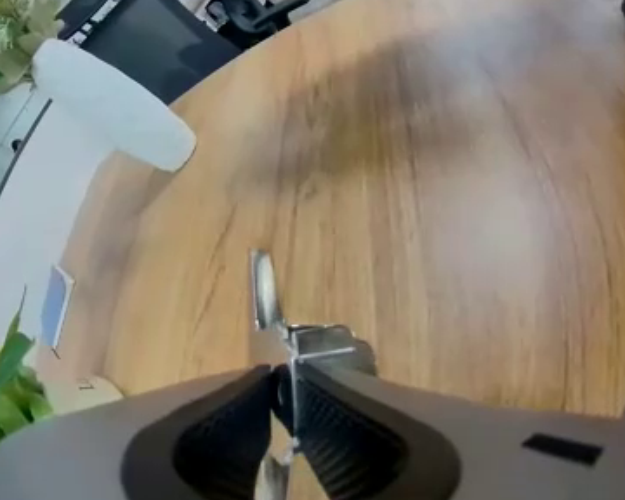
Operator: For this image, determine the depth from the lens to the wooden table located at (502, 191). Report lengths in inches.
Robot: 4.8 inches
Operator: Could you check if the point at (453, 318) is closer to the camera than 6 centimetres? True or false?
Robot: false
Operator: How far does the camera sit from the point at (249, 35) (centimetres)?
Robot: 120.3 centimetres
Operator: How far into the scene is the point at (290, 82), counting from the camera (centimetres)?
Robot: 23.8 centimetres
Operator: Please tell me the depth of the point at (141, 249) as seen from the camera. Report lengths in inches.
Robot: 10.8 inches
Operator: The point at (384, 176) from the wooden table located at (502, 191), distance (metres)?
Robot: 0.067 metres
